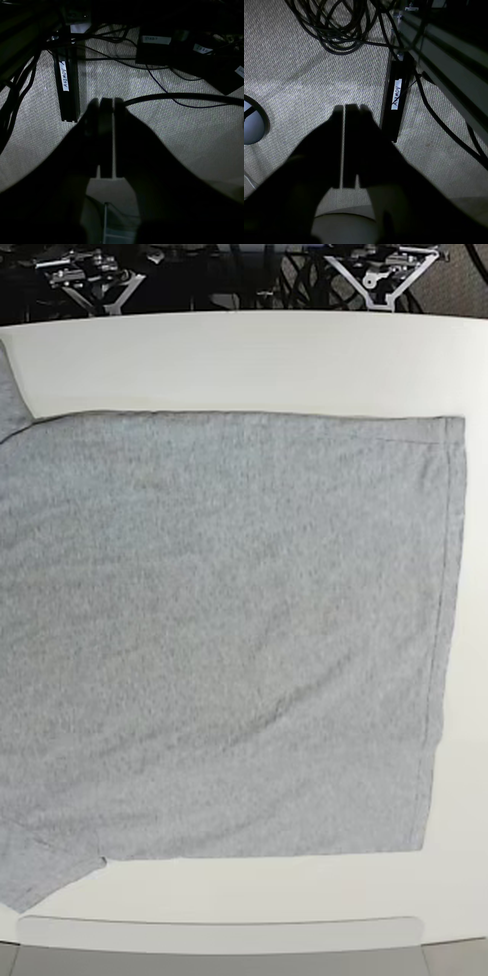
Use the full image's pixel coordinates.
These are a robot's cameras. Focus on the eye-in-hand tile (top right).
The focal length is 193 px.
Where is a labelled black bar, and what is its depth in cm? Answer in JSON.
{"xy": [395, 102], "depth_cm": 90.7}
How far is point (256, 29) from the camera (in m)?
0.826
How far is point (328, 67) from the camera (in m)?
0.910
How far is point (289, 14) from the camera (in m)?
0.786
